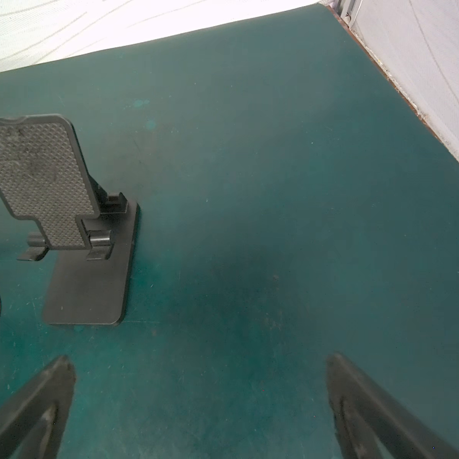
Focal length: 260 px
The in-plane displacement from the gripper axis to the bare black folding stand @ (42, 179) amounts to 10.1 cm left and 3.4 cm up.
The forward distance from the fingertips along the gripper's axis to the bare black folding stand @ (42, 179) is 10.6 cm.
